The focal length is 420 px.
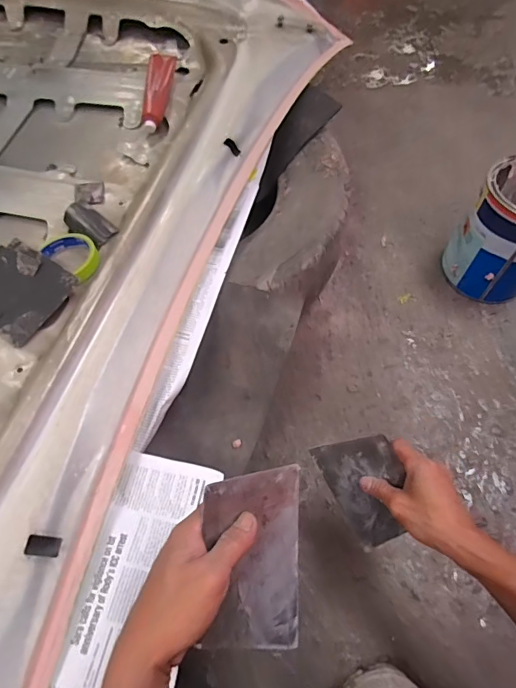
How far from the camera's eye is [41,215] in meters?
0.648

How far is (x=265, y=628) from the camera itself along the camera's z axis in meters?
0.340

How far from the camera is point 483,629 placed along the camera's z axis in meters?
0.563

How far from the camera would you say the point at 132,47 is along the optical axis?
0.875 meters

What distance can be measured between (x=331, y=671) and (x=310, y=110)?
91.1 centimetres

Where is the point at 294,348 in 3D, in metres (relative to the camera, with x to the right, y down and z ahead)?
(0.066, 0.009, 0.765)

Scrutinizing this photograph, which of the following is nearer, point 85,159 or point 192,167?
point 192,167

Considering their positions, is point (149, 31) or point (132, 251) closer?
point (132, 251)

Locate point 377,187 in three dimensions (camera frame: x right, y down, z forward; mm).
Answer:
(281, -366, 984)

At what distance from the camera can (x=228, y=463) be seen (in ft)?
1.914

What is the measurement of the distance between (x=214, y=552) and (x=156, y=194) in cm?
49.4

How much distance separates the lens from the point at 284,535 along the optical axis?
0.369 meters

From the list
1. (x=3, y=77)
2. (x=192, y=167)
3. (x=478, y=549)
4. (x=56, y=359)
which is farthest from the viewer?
(x=3, y=77)

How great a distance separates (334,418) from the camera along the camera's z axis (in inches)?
27.87

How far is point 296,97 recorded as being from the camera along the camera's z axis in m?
0.796

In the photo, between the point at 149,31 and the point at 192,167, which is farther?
the point at 149,31

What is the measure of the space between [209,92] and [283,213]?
0.253 m

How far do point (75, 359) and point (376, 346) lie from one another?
20.60 inches

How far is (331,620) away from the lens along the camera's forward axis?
568mm

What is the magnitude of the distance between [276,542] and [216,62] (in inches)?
32.20

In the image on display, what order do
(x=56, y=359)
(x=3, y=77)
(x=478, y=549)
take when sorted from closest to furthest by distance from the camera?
(x=478, y=549)
(x=56, y=359)
(x=3, y=77)

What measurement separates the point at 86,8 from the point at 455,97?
0.968 m

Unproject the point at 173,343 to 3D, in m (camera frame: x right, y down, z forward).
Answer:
(-0.112, -0.001, 0.556)
